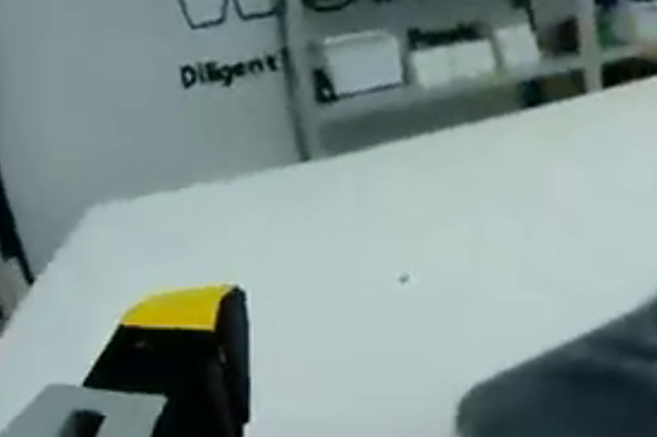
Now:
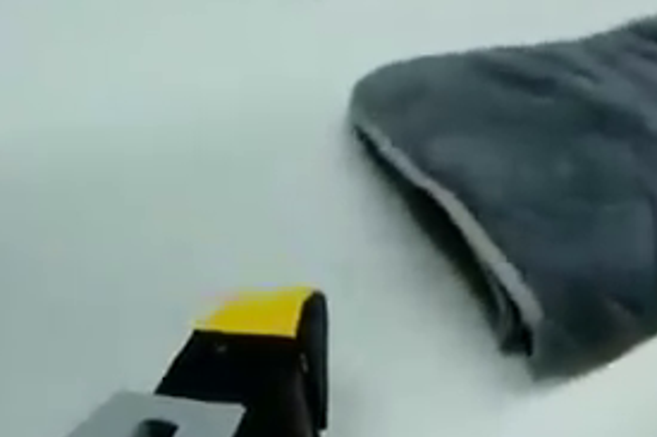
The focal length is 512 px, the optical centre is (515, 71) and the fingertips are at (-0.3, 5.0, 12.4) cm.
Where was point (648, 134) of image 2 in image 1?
out of view
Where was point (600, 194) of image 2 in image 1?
out of view
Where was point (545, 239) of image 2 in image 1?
out of view
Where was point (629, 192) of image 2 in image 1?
out of view
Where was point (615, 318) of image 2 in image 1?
out of view
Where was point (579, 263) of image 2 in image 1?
out of view
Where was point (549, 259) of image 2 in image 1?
out of view
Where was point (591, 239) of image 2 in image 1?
out of view
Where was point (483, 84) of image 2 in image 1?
[566, 394]
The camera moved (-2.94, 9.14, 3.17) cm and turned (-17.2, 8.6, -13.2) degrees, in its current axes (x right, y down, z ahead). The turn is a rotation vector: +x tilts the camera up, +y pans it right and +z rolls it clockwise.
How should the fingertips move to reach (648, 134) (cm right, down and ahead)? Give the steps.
In image 1: out of view, so can't triangulate
Depth by eye ≈ 23.2 cm
Right of the camera ≈ 6.2 cm
Down from the camera ≈ 3.0 cm
From the fingertips = (right, down, depth) − fingertips = (6.2, 3.0, 23.2) − (-0.3, 5.0, 12.4) = (6.5, -2.0, 10.8) cm
Between the fingers? no
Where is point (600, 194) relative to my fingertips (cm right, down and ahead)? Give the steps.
In image 1: out of view, so can't triangulate
Depth by eye ≈ 19.2 cm
Right of the camera ≈ 3.3 cm
Down from the camera ≈ 4.8 cm
From the fingertips = (right, down, depth) − fingertips = (3.3, 4.8, 19.2) − (-0.3, 5.0, 12.4) = (3.6, -0.2, 6.8) cm
Between the fingers? no
